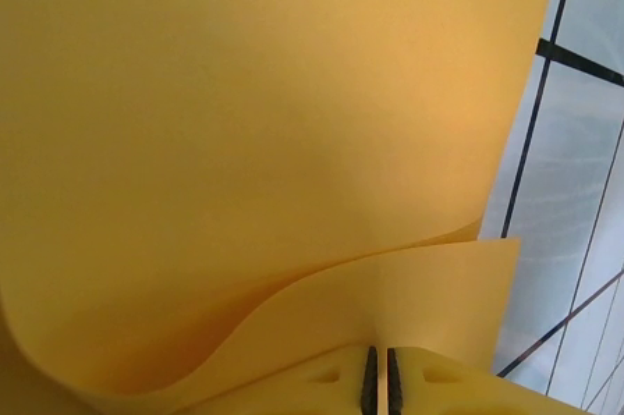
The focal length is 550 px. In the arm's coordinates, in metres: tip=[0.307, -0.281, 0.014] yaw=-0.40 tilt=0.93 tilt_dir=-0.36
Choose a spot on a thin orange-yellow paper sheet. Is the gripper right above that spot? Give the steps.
Thin orange-yellow paper sheet: at (256, 42)
Spot straight below the gripper: (347, 352)
Error right in the picture ~ -0.014 m
Error up in the picture ~ 0.057 m
Picture right, in the arm's axes = (cos(yaw), sin(yaw)) = (cos(-0.40), sin(-0.40)) = (0.921, -0.389)
Picture up, in the arm's axes = (-sin(yaw), cos(yaw)) = (0.389, 0.921)
Move = error right * picture right + error up * picture up = -0.014 * (0.921, -0.389) + 0.057 * (0.389, 0.921) = (0.009, 0.058) m
Goal = tip + move = (0.307, -0.281) + (0.009, 0.058) = (0.316, -0.223) m
Length of the move = sqrt(0.009**2 + 0.058**2) = 0.059 m
Lined up (within 0.02 m)? 0.059 >= 0.02, so no
